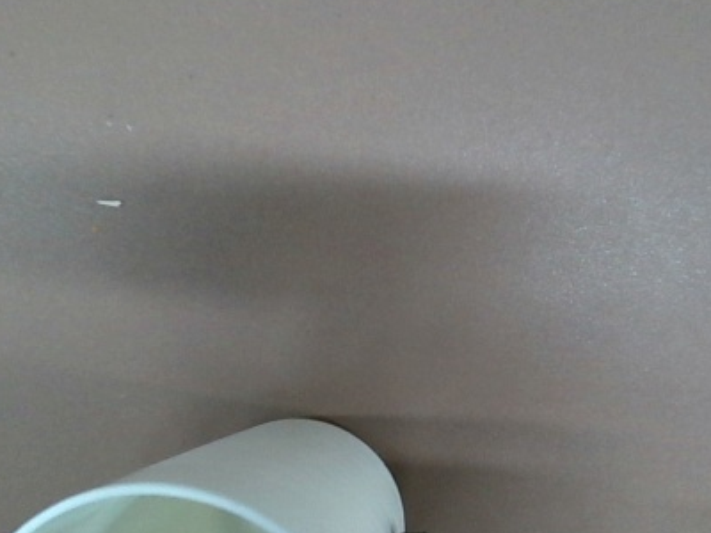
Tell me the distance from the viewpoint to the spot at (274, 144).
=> 18.8 centimetres from the camera.
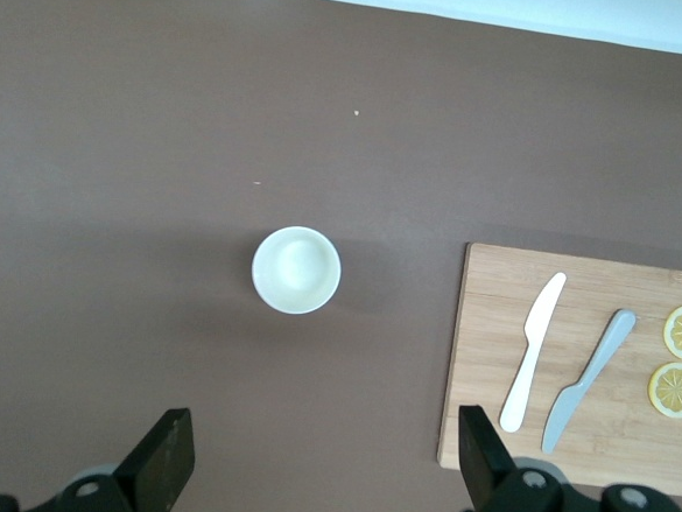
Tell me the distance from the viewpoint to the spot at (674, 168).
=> 47.1 centimetres from the camera.
